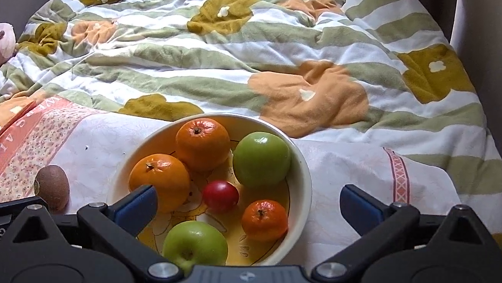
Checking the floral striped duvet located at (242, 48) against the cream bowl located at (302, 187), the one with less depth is the cream bowl.
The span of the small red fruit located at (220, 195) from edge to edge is 3 cm.
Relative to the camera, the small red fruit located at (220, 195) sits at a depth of 25 cm.
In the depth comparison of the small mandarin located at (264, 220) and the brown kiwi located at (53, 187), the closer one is the small mandarin.
